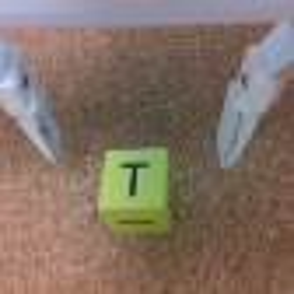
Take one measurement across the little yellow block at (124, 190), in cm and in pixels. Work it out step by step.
True size ≈ 3.5 cm
Endpoints: (99, 190), (169, 190)
Size in pixels = 169 − 99 = 70 px
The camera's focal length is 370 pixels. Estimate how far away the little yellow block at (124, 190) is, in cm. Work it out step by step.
Depth = focal length × true size ÷ size in pixels = 370 × 3.5 ÷ 70 = 18.5 cm
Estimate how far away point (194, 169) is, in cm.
22.6
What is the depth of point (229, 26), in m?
0.296
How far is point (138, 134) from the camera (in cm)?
24.7
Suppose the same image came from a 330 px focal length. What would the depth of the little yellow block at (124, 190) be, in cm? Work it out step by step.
Depth = focal length × true size ÷ size in pixels = 330 × 3.5 ÷ 70 = 16.5 cm
